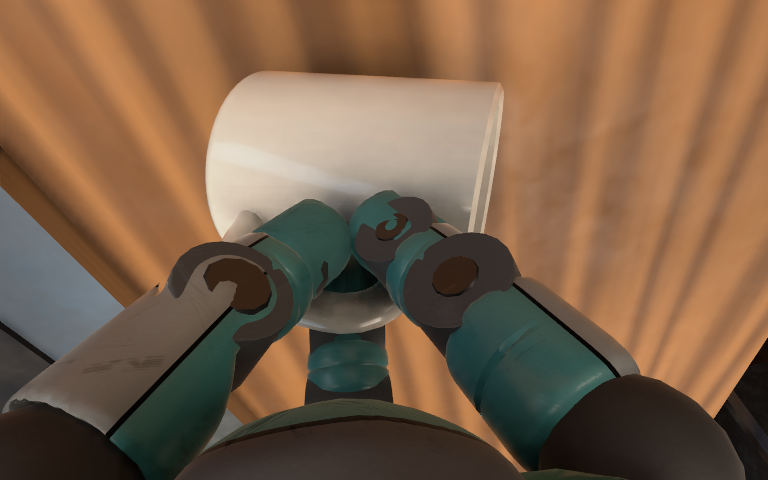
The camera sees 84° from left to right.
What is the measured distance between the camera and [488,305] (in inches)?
2.93

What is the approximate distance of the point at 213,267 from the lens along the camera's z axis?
7.8 centimetres

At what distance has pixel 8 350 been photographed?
296 millimetres

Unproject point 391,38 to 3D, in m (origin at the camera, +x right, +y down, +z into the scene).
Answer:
(0.004, -0.095, 0.202)

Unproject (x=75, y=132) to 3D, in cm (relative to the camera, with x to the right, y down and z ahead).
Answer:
(-15.7, -5.5, 22.0)

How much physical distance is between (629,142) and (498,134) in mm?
116

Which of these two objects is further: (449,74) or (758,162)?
(758,162)

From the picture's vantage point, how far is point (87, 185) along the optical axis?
241mm

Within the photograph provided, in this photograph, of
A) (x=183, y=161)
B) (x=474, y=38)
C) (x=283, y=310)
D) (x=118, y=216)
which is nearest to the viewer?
(x=283, y=310)

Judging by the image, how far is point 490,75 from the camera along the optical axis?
0.715 ft

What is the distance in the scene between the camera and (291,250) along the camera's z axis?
0.10 m

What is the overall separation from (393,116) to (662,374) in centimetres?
45.5

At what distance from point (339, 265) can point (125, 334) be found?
0.180 feet

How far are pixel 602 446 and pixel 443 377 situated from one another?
1.224 ft

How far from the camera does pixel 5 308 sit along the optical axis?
0.900 ft

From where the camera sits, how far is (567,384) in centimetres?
6.0

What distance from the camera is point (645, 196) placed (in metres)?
0.28

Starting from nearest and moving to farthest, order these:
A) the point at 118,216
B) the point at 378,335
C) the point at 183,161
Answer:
the point at 378,335 → the point at 183,161 → the point at 118,216

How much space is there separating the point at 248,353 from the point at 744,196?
13.46 inches

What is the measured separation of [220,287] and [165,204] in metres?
0.21

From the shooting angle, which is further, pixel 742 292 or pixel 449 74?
pixel 742 292

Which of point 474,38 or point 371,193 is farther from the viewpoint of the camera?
point 474,38

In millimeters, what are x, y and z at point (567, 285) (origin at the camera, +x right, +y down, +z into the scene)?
(142, 35, 334)
